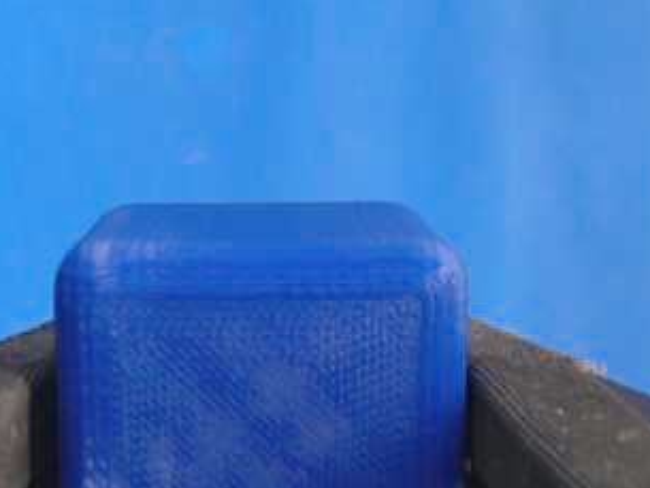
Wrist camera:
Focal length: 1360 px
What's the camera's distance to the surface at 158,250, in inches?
5.0

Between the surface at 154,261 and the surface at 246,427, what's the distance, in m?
0.018

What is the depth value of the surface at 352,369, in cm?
12.7

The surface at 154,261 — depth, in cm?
12.6

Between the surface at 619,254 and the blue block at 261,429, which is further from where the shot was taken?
surface at 619,254

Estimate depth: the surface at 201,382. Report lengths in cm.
12.7

